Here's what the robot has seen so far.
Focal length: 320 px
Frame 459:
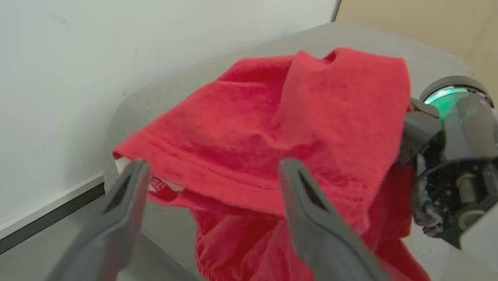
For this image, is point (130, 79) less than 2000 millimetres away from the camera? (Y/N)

Y

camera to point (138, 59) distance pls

713 millimetres

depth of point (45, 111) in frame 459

563 millimetres

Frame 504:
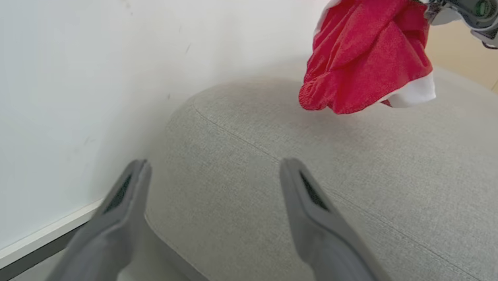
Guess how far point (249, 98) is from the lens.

483 millimetres

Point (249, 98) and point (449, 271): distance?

312 millimetres

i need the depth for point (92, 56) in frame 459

603 millimetres

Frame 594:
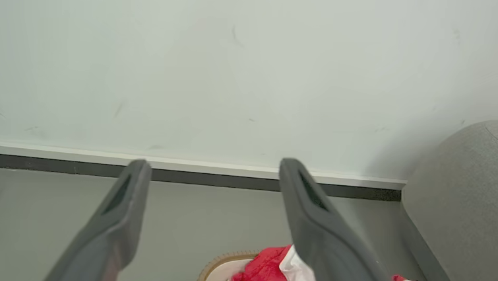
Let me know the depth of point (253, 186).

823 millimetres

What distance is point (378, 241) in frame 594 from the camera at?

788 millimetres

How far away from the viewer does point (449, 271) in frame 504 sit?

337 millimetres

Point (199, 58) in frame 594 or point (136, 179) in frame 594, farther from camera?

Point (199, 58) in frame 594

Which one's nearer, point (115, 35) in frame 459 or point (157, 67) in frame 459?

Point (115, 35) in frame 459

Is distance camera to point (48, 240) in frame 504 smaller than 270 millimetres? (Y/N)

N

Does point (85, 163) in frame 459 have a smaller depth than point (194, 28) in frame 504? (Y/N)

N

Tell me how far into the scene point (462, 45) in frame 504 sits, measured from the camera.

1436 millimetres

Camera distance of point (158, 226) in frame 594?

663 millimetres

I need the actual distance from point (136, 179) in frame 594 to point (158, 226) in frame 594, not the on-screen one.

615 millimetres

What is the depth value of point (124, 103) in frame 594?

642 millimetres

